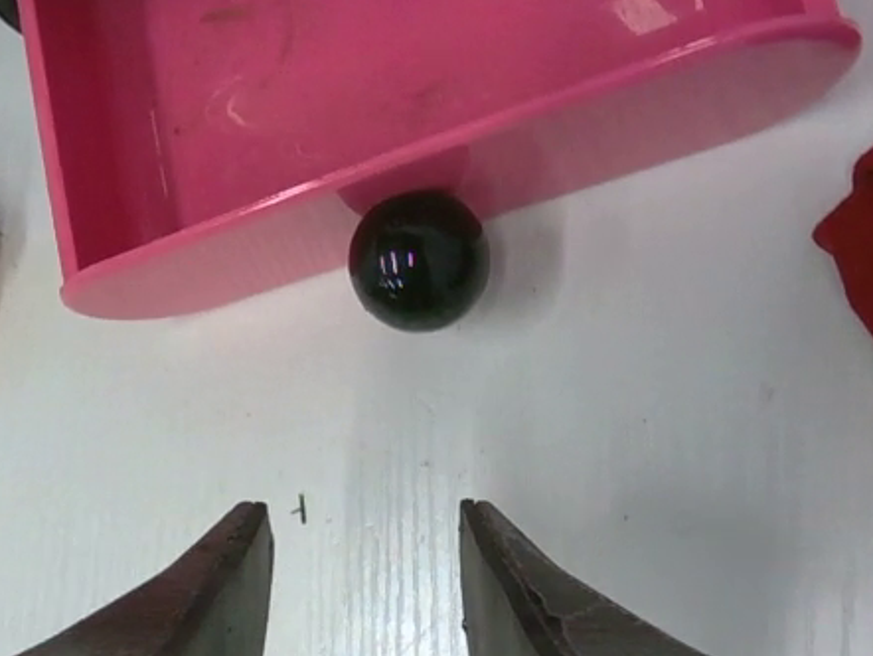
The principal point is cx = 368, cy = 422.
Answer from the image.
Operator: Taking the point where the gripper's fingers meet when closed as the origin, give the x, y, z location of the black knob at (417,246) in cm along the camera axes, x right, y down, z forward.
Robot: (1.2, -5.3, 2.8)
